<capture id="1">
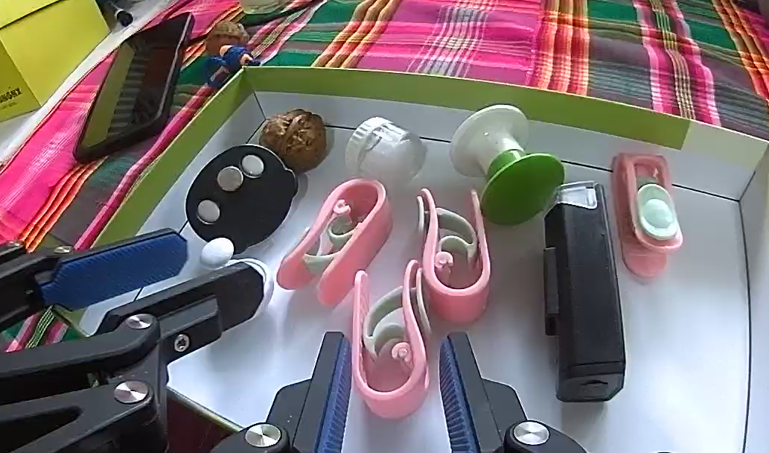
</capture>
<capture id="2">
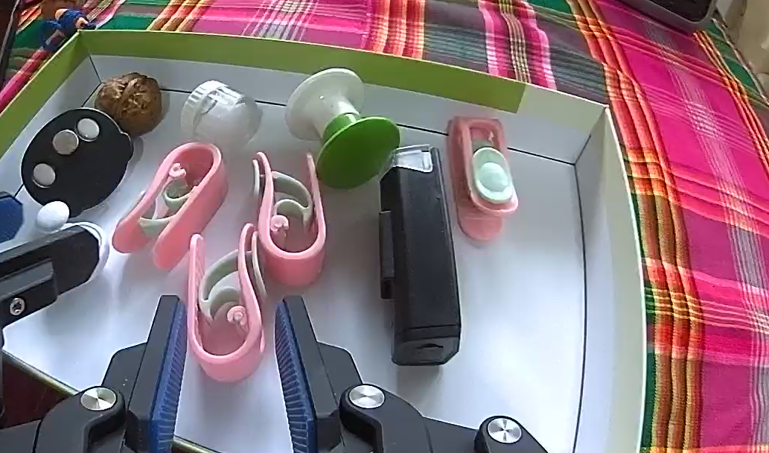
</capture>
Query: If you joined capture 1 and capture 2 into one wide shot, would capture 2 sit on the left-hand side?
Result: No
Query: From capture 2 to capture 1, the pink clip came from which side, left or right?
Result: Left
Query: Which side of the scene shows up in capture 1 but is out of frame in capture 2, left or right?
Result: Left
